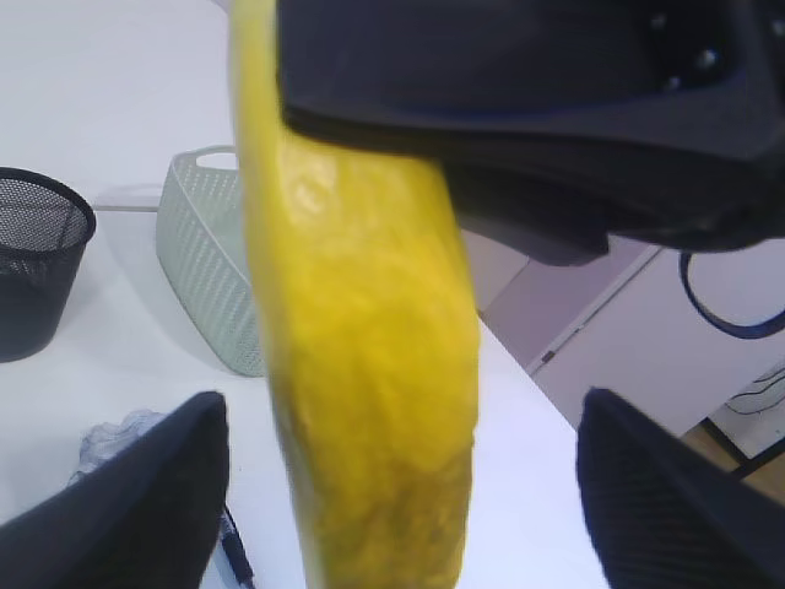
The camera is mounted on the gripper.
Relative to where the jaws point in the wrist view, the banana located at <369, 369> is 2.7cm up.
The lateral shift required before the jaws line up with the banana located at <369, 369> is 0.6cm left.
